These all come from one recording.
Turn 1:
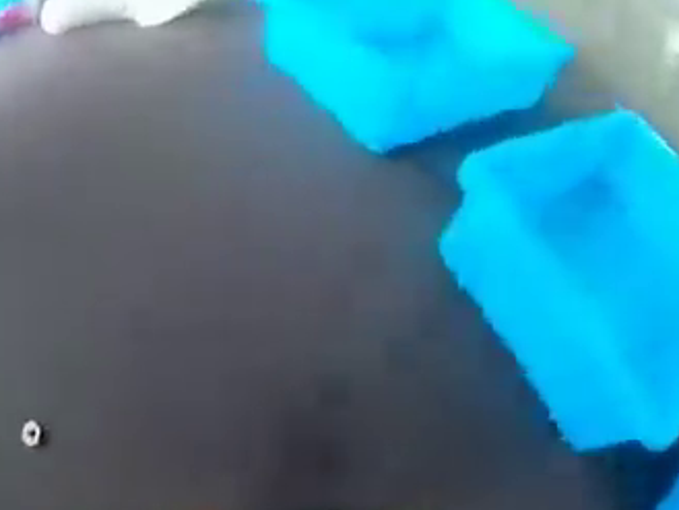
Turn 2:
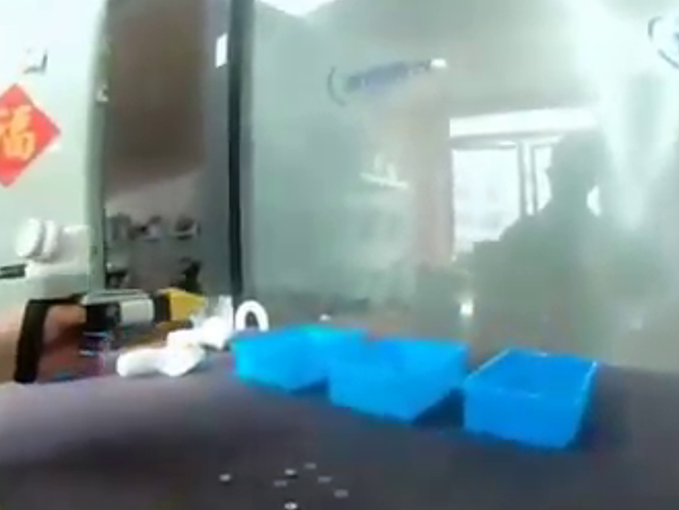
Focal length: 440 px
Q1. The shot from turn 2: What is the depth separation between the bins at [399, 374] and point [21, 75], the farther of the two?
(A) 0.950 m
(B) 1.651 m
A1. A

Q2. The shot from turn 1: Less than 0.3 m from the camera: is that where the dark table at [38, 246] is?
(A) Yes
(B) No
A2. A

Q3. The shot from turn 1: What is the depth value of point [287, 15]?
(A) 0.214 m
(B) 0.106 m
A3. A

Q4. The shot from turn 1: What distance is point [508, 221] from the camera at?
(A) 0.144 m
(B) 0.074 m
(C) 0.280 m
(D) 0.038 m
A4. A

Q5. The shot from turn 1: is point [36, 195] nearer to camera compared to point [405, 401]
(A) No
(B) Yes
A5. A

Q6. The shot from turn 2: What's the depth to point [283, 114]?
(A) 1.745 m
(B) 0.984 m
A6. B

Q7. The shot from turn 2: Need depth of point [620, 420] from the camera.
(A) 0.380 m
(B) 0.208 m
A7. A

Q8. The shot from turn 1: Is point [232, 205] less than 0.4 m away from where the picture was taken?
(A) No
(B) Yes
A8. B

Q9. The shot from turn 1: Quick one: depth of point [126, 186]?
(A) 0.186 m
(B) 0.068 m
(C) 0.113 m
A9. A

